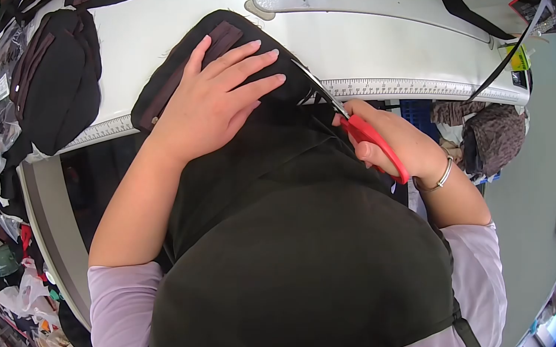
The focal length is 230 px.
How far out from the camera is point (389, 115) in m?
0.23

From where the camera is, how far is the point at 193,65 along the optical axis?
224 millimetres

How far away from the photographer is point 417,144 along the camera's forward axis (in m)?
0.22

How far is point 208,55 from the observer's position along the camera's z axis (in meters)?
0.23

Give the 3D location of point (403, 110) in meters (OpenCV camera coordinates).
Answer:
(0.581, -0.278, 0.908)

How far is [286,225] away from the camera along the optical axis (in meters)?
0.22

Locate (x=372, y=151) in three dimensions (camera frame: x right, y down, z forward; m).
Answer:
(0.092, -0.021, 0.210)

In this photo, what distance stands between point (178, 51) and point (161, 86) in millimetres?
48

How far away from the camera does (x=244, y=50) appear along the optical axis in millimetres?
226

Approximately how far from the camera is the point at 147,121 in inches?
9.88

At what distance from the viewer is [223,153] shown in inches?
15.21

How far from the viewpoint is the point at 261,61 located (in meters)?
0.23

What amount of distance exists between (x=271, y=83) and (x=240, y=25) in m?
0.09

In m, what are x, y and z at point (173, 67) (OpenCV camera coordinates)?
(-0.122, -0.129, 0.232)

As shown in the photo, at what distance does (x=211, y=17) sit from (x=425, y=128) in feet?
2.83
